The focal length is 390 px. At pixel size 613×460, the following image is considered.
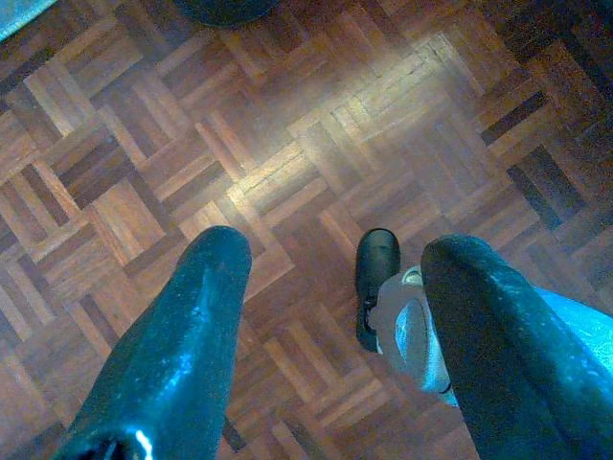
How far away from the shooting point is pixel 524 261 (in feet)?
2.091

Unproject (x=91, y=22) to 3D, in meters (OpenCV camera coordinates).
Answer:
(-0.384, -0.370, 0.685)

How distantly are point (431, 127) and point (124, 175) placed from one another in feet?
1.766

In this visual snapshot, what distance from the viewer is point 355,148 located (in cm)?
65.2

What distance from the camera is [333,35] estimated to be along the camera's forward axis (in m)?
0.658

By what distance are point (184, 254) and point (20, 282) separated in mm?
780

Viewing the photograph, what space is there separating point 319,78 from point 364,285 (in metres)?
0.357

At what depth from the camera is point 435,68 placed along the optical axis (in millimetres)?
648

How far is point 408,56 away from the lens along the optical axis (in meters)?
0.650

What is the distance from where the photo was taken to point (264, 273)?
662 millimetres

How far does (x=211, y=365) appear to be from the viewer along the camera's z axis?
61 millimetres

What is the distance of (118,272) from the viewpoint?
0.673m

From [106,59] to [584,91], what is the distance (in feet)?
2.704

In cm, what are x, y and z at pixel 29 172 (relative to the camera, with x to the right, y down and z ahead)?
(-49.9, -10.4, 69.0)

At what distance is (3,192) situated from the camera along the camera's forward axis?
2.277ft

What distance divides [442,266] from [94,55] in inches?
30.98

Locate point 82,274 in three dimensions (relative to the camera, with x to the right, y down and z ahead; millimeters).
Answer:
(-395, 79, 679)

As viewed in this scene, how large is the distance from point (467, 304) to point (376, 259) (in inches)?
21.76
